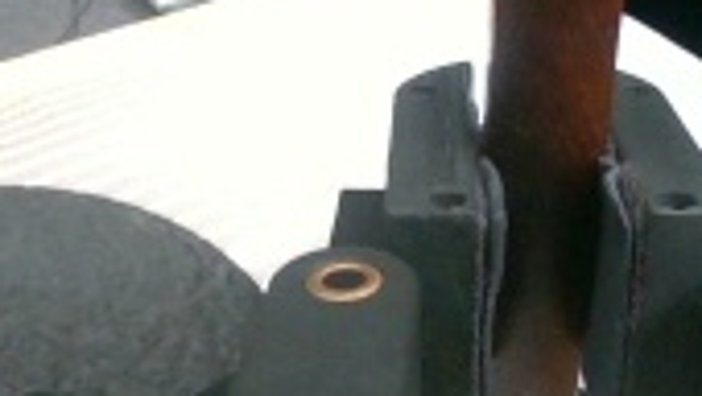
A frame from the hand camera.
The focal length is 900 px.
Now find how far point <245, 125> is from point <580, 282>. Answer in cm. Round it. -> That's roughly 35 cm.
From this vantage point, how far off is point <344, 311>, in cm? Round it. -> 7 cm or so.
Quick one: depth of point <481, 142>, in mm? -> Roughly 91 mm.
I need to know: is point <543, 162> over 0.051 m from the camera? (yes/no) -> yes
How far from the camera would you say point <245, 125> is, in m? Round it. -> Point <245, 125> sits about 0.43 m away.
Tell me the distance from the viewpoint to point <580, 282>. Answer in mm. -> Point <580, 282> sits about 92 mm away.
